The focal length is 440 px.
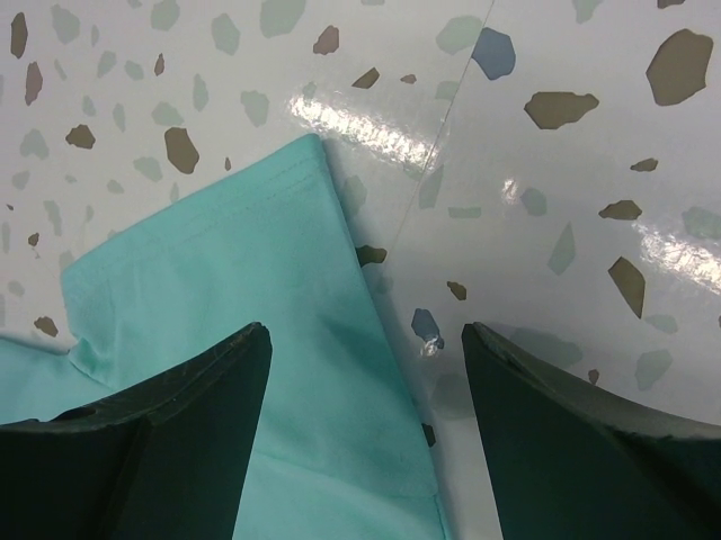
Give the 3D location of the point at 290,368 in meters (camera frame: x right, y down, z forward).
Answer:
(-0.033, 0.038, 0.184)

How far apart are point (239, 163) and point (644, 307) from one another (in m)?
0.152

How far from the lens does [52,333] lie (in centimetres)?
24.1

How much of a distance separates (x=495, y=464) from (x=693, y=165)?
9.8 cm

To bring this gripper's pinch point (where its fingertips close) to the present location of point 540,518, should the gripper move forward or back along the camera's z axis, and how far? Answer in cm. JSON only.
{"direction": "back", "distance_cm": 6.6}

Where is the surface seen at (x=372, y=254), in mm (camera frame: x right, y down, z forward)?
(1, -8, 162)

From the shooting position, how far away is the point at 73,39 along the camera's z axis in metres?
0.199

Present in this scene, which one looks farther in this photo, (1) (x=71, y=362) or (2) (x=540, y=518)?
(1) (x=71, y=362)

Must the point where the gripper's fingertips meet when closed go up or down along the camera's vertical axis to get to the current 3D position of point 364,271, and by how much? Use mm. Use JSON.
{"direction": "up", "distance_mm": 20}

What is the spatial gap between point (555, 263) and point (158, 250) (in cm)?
16.7

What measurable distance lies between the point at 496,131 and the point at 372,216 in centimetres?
5.0

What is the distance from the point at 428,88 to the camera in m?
0.144

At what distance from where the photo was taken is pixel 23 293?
0.245 m

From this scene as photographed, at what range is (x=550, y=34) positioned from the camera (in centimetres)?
12.8

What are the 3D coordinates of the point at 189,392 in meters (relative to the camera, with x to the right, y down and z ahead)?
(-0.035, 0.023, 0.086)

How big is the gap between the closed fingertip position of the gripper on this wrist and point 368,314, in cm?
1.5

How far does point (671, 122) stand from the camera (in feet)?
0.397

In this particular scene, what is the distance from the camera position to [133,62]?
0.616 ft

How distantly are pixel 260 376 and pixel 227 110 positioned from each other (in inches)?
4.19

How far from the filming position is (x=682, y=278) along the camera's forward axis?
0.127m

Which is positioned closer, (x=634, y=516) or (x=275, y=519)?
(x=634, y=516)

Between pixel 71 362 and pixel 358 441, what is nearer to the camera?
pixel 358 441

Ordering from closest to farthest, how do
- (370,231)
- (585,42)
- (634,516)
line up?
(634,516)
(585,42)
(370,231)

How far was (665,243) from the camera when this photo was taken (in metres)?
0.127

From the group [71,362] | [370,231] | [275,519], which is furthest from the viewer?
[71,362]

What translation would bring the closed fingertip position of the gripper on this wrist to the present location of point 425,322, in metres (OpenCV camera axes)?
(0.021, -0.002, 0.009)

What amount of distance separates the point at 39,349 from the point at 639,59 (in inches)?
12.11
